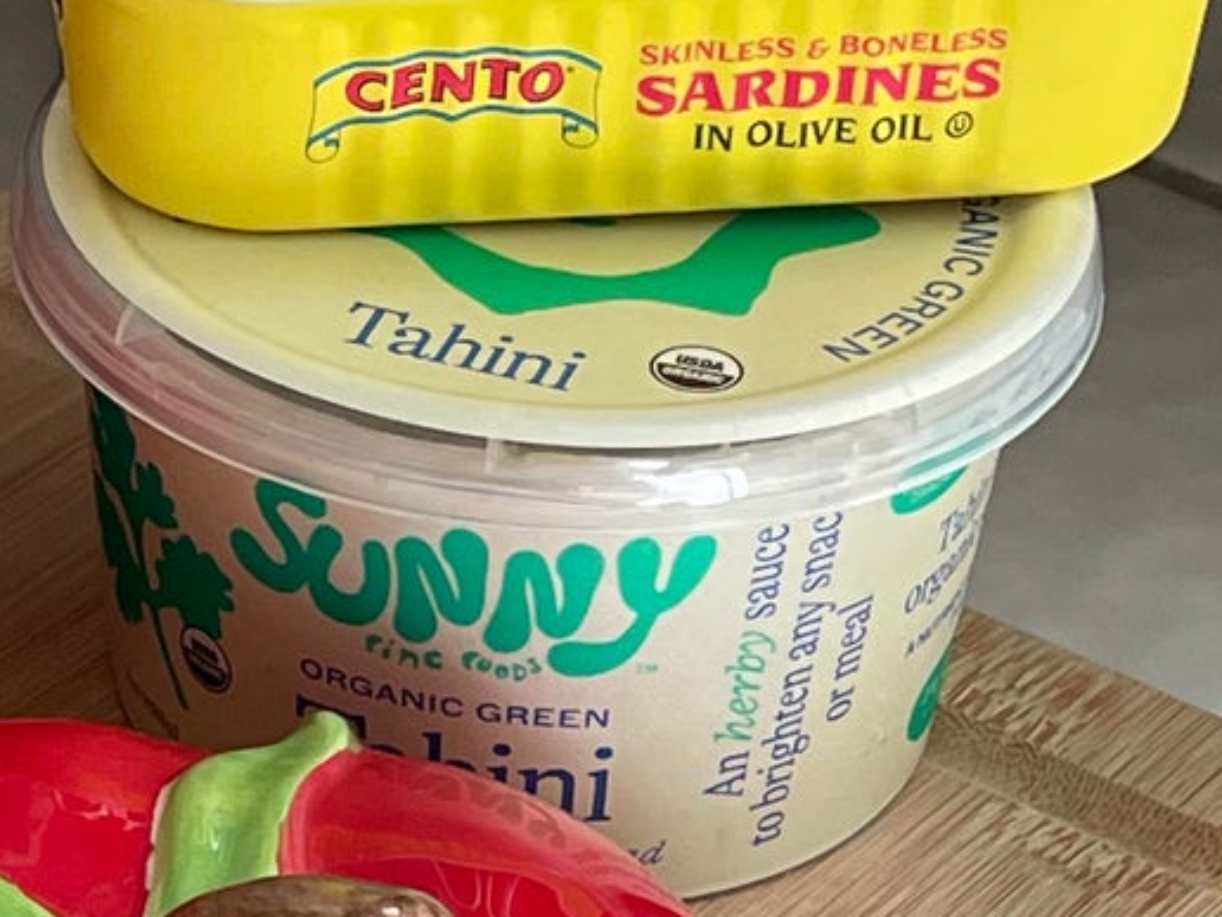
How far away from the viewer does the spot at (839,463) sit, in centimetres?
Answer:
The spot at (839,463) sits about 61.4cm away.
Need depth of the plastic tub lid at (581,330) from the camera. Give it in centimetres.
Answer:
61.9cm.
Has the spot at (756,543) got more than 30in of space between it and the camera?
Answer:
nope
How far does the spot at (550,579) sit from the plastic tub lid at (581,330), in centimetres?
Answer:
~2.4cm
